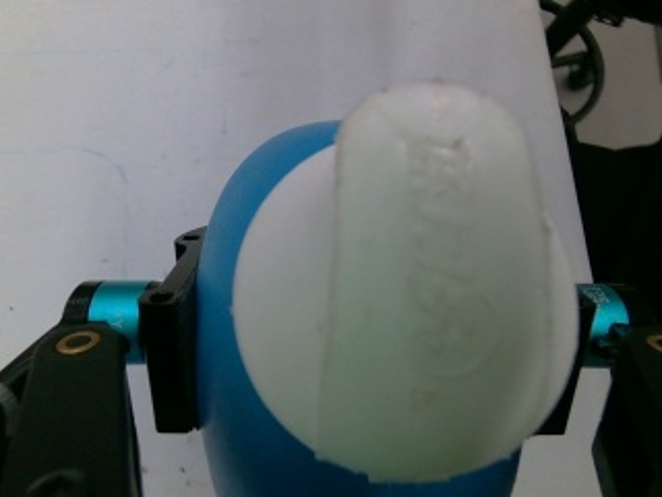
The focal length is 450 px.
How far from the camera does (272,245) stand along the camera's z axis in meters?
0.069

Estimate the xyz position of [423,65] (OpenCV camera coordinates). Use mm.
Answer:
(65, -131, 323)

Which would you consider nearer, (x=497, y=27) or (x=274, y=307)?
(x=274, y=307)

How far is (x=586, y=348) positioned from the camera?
0.285 feet

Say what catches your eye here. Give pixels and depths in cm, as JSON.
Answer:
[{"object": "white cap", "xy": [416, 301], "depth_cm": 5.9}]

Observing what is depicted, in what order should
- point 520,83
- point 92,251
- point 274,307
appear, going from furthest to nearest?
point 520,83
point 92,251
point 274,307

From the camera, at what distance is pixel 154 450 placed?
0.826 feet

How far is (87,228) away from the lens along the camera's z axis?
0.901ft

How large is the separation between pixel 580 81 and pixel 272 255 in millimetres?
1274

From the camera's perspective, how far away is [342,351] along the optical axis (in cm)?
5.9

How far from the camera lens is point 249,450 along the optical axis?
72 millimetres

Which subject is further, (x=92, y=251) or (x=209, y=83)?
(x=209, y=83)

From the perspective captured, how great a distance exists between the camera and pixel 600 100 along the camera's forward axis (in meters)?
1.119

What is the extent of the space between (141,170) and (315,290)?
10.18 inches

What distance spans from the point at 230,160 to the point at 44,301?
0.144 metres

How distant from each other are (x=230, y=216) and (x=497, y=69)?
1.002 feet

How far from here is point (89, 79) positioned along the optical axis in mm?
295

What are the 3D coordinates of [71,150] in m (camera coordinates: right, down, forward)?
(-0.170, -0.064, 0.284)
